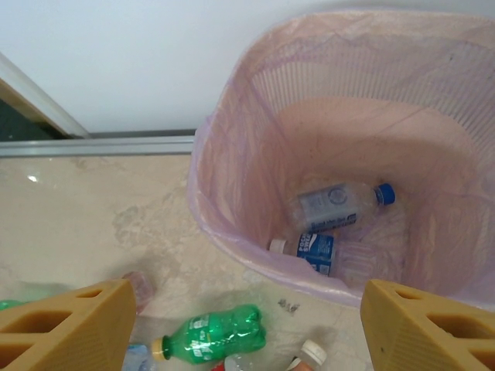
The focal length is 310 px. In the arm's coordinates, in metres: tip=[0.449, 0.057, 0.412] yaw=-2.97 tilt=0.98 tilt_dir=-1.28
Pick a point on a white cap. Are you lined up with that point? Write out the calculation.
White cap: pixel (310, 348)
Where the gripper would land, going straight down: (297, 336)
Gap right in the image: about 0.017 m
Gap up in the image: about -0.015 m
Image right, in the arm's axes = (cos(yaw), sin(yaw)) = (cos(-2.97), sin(-2.97)) = (-0.985, -0.171)
Image up, in the arm's axes = (-sin(yaw), cos(yaw)) = (0.171, -0.985)
Move = gap right * image right + gap up * image up = 0.017 * (-0.985, -0.171) + (-0.015) * (0.171, -0.985) = (-0.019, 0.012) m
New position = tip + move = (0.449, 0.057) + (-0.019, 0.012) = (0.430, 0.069) m
Length of the move = sqrt((-0.019)^2 + 0.012^2) = 0.022 m
Lined up (within 0.02 m)? 0.022 >= 0.02, so no
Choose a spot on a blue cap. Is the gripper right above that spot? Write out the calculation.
Blue cap: pixel (385, 195)
Where the gripper would land, going straight down: (297, 336)
Gap right in the image: about 0.148 m
Gap up in the image: about 0.192 m
Image right, in the arm's axes = (cos(yaw), sin(yaw)) = (cos(-2.97), sin(-2.97)) = (-0.985, -0.171)
Image up, in the arm's axes = (-sin(yaw), cos(yaw)) = (0.171, -0.985)
Move = gap right * image right + gap up * image up = 0.148 * (-0.985, -0.171) + 0.192 * (0.171, -0.985) = (-0.113, -0.214) m
New position = tip + move = (0.449, 0.057) + (-0.113, -0.214) = (0.336, -0.157) m
Length of the move = sqrt((-0.113)^2 + (-0.214)^2) = 0.242 m
Lined up (within 0.02 m)? 0.242 >= 0.02, so no
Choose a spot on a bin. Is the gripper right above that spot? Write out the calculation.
Bin: pixel (372, 97)
Where the gripper would land, going straight down: (297, 336)
Gap right in the image: about 0.110 m
Gap up in the image: about 0.239 m
Image right, in the arm's axes = (cos(yaw), sin(yaw)) = (cos(-2.97), sin(-2.97)) = (-0.985, -0.171)
Image up, in the arm's axes = (-sin(yaw), cos(yaw)) = (0.171, -0.985)
Move = gap right * image right + gap up * image up = 0.110 * (-0.985, -0.171) + 0.239 * (0.171, -0.985) = (-0.067, -0.254) m
New position = tip + move = (0.449, 0.057) + (-0.067, -0.254) = (0.382, -0.197) m
Length of the move = sqrt((-0.067)^2 + (-0.254)^2) = 0.263 m
Lined up (within 0.02 m)? 0.263 >= 0.02, so no
